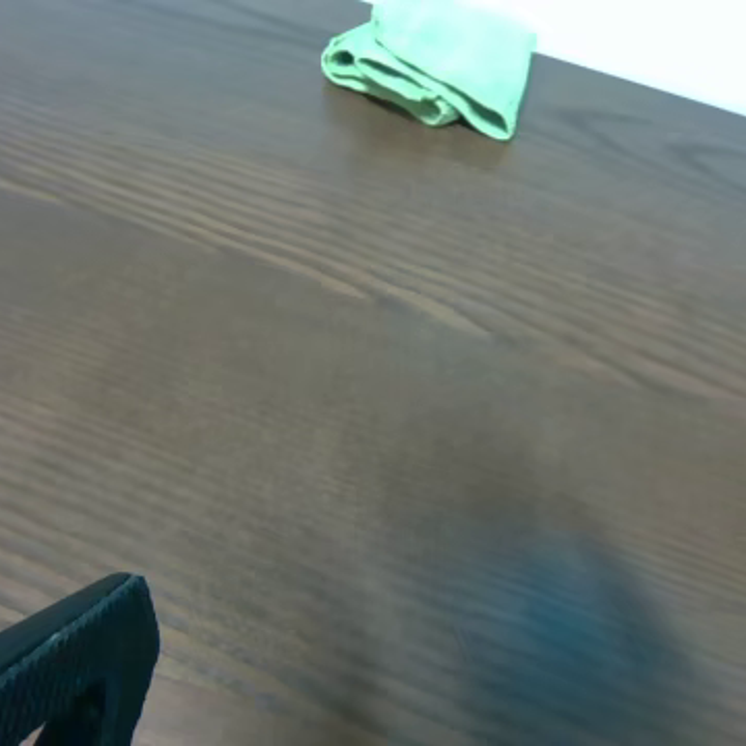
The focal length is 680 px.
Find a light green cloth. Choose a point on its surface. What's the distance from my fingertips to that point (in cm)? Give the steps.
Where the fingertips would meet: pixel (452, 612), depth ≈ 9.5 cm
Light green cloth: pixel (438, 59), depth ≈ 43.4 cm
Forward = object depth − fingertip depth = 43.4 − 9.5 = 33.9 cm
Right of the fingertips ≈ -1.3 cm
Down from the fingertips ≈ -23.8 cm
Straight-line distance = √(forward² + right² + down²) = √(33.9² + (-1.3)² + (-23.8)²) = 41.4 cm
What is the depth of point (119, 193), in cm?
34.4
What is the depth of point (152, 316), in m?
0.294
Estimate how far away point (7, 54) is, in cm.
41.2
